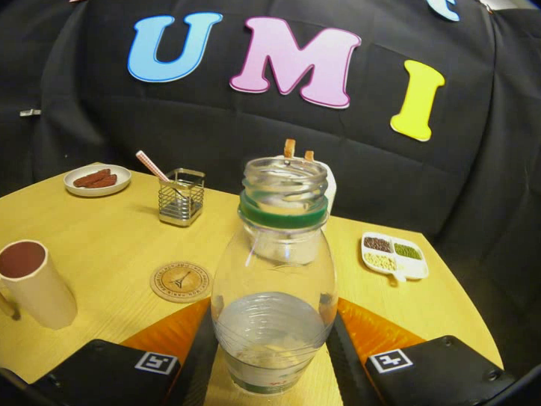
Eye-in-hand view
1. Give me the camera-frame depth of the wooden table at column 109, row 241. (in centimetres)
Somewhere near 37.0 centimetres.
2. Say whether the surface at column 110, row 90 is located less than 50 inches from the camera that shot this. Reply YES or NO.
YES
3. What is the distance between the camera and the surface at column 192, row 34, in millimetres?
I'd estimate 562 millimetres.
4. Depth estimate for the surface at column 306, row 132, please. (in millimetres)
Roughly 673 millimetres from the viewpoint.
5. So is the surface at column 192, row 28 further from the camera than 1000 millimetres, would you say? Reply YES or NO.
NO
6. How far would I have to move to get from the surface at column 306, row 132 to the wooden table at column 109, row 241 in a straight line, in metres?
Best guess: 0.588 metres.
